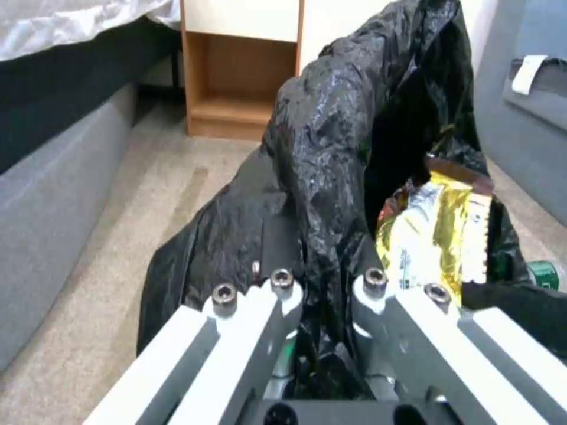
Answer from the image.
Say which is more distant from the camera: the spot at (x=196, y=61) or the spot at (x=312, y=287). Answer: The farther one is the spot at (x=196, y=61).
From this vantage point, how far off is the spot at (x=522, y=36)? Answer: 1049 mm.
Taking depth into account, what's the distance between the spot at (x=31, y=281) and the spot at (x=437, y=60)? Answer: I get 565 mm.
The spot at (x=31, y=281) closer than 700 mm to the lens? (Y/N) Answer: Y.
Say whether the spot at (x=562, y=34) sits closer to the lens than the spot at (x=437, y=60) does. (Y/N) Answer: N.
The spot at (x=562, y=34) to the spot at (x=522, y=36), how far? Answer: The distance is about 113 mm.
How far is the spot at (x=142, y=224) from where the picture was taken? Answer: The spot at (x=142, y=224) sits about 676 mm away.
